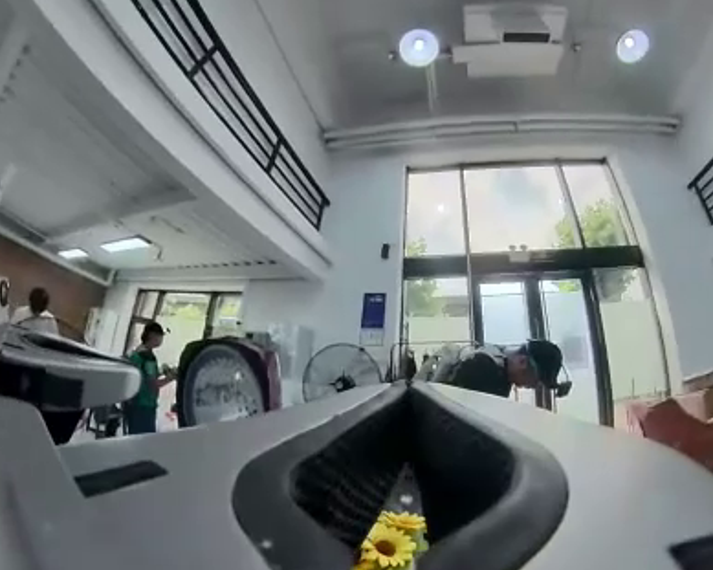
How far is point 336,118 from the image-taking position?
416.2 centimetres

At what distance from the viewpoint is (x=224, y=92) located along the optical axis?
2179mm

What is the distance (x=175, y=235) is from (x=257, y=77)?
7.406ft

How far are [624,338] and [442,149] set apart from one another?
3783 mm

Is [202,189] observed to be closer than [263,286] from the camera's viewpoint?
Yes

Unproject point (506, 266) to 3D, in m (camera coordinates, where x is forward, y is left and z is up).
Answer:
(3.262, -1.952, 0.211)

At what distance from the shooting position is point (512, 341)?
118.13 inches

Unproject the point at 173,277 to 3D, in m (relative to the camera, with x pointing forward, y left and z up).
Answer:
(4.884, 3.421, 0.067)

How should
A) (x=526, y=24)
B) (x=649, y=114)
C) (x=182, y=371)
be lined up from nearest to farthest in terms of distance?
(x=182, y=371)
(x=526, y=24)
(x=649, y=114)

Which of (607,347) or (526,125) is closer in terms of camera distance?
(607,347)

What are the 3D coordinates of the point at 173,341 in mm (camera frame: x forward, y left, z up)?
(4833, 3384, -1086)

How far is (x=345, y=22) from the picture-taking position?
300.9 cm

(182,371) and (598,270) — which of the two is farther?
(598,270)

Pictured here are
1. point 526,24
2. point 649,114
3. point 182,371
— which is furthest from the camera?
point 649,114

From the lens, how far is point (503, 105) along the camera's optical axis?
3509 millimetres

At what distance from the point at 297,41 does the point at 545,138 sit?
3936 millimetres

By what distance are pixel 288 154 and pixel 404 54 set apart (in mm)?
1983

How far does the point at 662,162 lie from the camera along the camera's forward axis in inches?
96.10

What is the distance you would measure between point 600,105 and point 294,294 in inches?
228.62

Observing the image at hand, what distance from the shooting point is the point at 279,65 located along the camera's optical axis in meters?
2.96

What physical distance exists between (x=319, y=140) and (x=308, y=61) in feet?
4.00

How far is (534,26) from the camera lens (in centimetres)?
193.5

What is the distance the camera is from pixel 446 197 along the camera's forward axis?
388.9 centimetres
